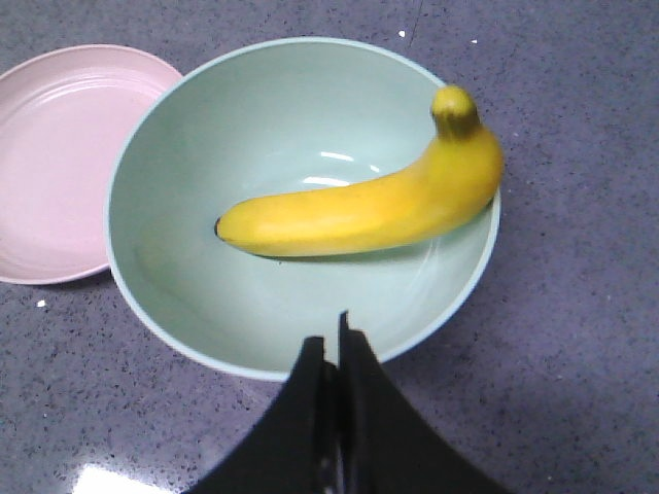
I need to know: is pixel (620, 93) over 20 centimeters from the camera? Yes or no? Yes
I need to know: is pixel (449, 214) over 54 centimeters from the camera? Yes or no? No
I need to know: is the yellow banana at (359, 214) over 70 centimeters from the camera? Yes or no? No
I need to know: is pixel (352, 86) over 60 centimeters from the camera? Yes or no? No
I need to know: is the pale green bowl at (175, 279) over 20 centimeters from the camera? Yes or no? Yes
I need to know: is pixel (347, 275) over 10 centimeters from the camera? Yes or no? Yes
